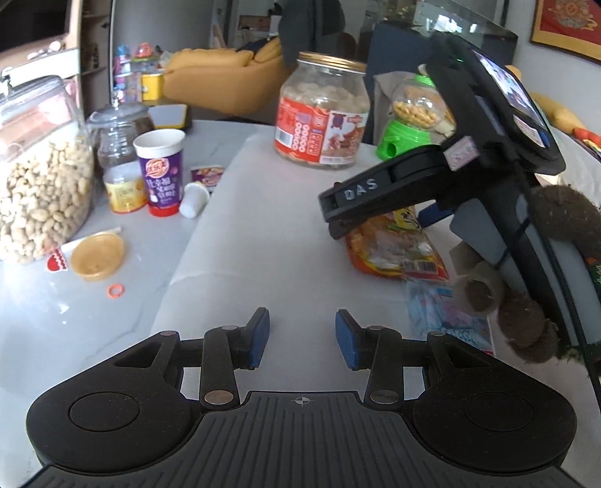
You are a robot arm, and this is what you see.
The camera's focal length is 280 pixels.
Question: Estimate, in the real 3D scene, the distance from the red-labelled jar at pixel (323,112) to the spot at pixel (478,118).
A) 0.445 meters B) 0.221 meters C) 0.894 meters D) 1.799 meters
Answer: B) 0.221 meters

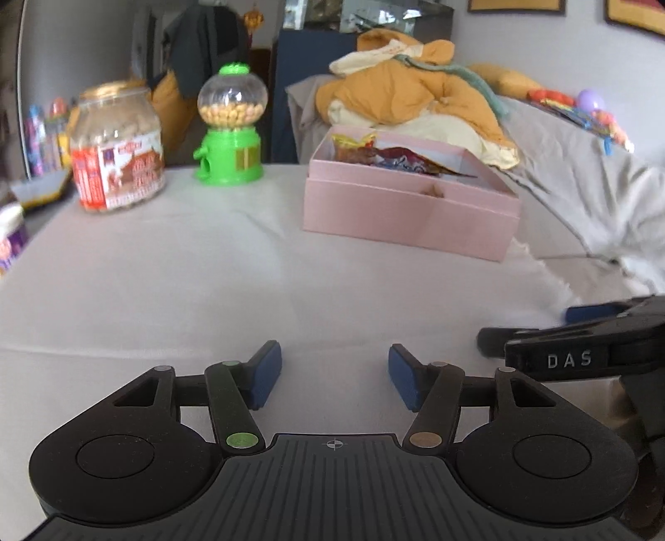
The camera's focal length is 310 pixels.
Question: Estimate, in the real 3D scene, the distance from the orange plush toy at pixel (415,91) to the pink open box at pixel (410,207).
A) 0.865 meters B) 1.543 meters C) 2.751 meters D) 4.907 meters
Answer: A) 0.865 meters

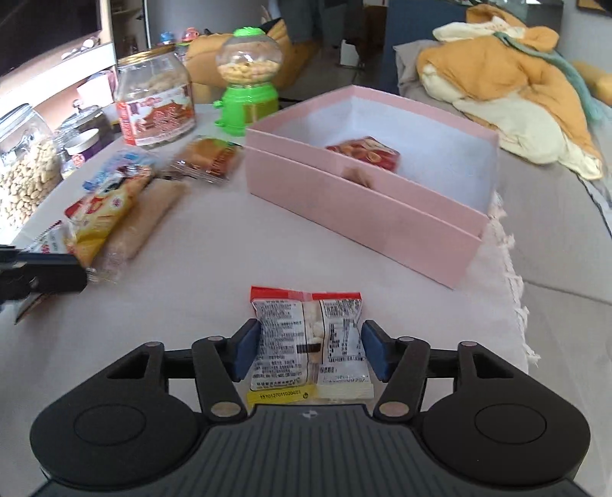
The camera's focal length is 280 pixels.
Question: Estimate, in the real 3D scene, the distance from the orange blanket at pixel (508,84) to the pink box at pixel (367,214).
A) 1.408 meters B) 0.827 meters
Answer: B) 0.827 meters

